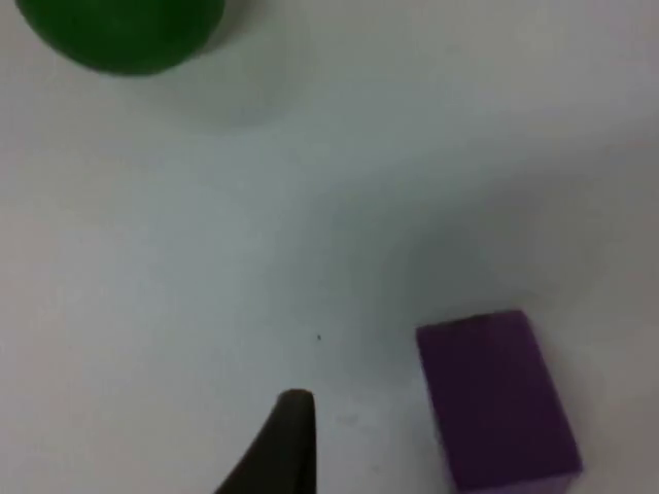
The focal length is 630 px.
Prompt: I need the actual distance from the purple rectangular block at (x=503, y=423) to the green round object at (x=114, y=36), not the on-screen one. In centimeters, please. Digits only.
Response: 11.8

